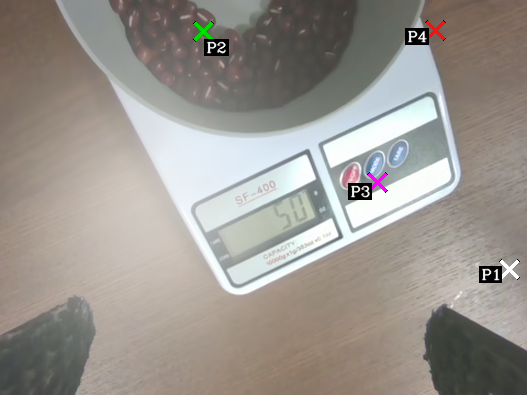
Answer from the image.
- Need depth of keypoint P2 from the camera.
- 18.4 cm
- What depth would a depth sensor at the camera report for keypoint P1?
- 24.0 cm
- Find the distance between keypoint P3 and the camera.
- 19.7 cm
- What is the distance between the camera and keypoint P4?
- 20.4 cm
